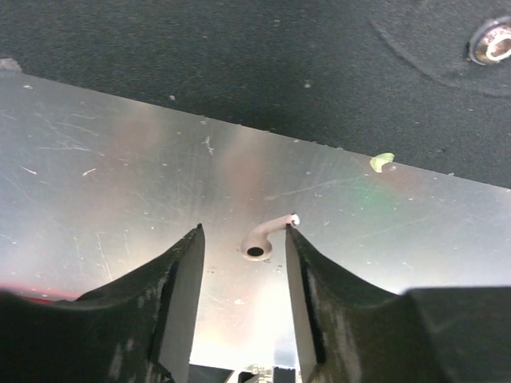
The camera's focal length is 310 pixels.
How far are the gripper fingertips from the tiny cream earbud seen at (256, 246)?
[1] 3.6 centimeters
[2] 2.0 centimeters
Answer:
[2] 2.0 centimeters
